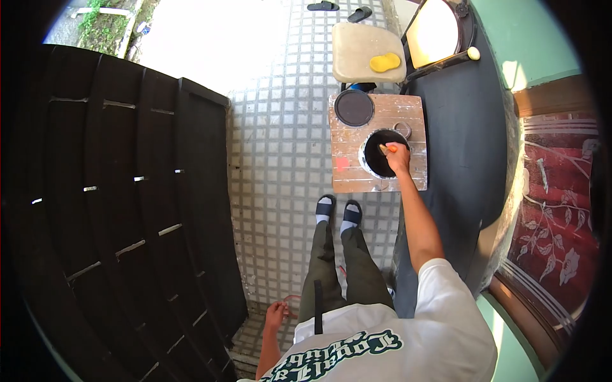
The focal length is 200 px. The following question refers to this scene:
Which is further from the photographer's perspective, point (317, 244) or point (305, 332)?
point (317, 244)

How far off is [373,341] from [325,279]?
51.0 centimetres

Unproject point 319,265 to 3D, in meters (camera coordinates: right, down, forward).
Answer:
(0.058, 0.315, 0.798)

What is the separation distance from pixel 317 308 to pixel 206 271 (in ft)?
2.754

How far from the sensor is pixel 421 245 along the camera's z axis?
359 mm

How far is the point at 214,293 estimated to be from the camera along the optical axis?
1084 millimetres

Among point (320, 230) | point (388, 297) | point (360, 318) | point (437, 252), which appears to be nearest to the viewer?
point (437, 252)

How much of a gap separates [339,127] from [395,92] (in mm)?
691

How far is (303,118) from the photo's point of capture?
1260 mm

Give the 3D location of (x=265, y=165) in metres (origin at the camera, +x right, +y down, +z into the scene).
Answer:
(-0.289, -0.189, 1.346)

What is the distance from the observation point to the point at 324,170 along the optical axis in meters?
1.283

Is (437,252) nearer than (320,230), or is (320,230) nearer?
(437,252)

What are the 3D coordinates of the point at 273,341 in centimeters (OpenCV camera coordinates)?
(-10.1, 47.0, 47.7)

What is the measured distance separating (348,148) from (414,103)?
397 millimetres

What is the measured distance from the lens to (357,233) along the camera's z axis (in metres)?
1.156

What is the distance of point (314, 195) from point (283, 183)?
9.10 inches

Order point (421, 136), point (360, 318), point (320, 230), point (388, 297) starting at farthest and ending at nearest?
1. point (320, 230)
2. point (421, 136)
3. point (388, 297)
4. point (360, 318)

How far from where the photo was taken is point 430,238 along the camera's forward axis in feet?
1.148

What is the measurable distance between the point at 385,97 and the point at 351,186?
44.1 centimetres

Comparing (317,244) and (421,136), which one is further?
(317,244)

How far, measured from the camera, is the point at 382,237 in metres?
1.286

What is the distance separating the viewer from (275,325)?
1.747 feet

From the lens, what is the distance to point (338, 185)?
34.03 inches
